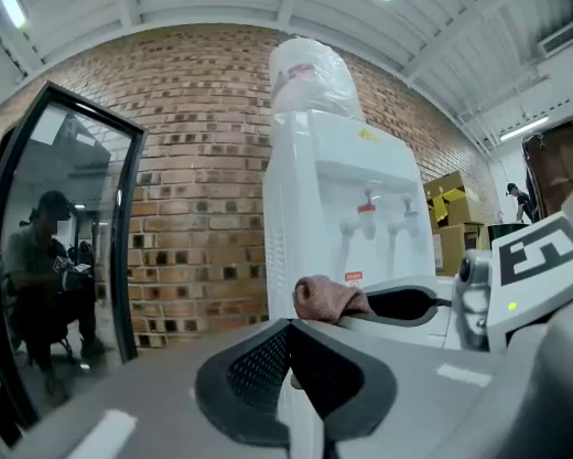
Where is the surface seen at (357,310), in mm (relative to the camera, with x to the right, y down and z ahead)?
(61, 69, 127)

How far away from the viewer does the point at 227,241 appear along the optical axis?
56.8 cm

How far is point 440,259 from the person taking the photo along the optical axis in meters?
0.58

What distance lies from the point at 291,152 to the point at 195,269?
500 millimetres

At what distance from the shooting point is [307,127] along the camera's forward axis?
227 millimetres

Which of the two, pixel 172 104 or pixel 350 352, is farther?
pixel 172 104

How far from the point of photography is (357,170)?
244 millimetres

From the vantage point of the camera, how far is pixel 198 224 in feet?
1.80

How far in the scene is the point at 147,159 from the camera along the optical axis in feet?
1.72

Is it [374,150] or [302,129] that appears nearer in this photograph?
[302,129]

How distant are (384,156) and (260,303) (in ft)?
1.86

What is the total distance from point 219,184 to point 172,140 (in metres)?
0.30

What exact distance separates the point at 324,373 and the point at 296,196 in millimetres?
181

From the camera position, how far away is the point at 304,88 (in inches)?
12.53

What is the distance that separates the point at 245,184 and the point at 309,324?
601 millimetres

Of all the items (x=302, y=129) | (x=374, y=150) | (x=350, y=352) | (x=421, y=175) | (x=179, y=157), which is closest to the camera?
(x=350, y=352)

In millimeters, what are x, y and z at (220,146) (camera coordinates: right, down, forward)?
(-266, -342, 619)

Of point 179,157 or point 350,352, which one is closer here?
point 350,352

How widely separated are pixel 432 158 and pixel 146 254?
201.2 centimetres

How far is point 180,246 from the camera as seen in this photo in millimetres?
518

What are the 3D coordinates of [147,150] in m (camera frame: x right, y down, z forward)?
(-0.568, -0.329, 0.530)

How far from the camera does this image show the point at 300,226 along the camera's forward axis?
0.20 metres

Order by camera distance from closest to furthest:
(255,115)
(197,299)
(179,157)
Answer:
(197,299) → (179,157) → (255,115)
